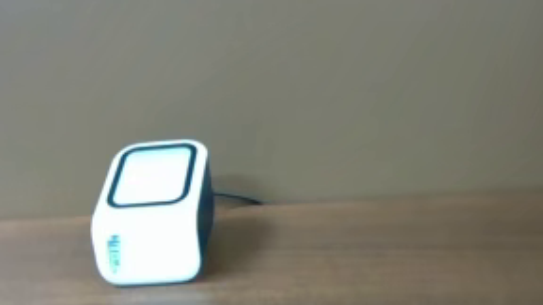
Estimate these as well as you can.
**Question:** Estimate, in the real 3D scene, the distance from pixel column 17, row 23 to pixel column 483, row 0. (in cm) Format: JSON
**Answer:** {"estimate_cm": 44.1}

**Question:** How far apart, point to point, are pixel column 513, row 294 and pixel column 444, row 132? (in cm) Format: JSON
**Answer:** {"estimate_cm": 20.5}

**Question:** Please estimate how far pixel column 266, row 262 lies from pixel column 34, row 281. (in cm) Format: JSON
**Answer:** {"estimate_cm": 21.1}

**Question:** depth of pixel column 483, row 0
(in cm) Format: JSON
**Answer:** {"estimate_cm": 55.4}

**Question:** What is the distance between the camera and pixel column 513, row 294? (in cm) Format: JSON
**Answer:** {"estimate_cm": 43.8}

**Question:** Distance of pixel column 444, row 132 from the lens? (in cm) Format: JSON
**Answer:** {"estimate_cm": 60.0}

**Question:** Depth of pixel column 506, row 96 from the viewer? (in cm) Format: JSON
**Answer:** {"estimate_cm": 58.0}

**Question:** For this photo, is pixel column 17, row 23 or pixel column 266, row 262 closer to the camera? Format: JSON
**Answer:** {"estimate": "pixel column 266, row 262"}

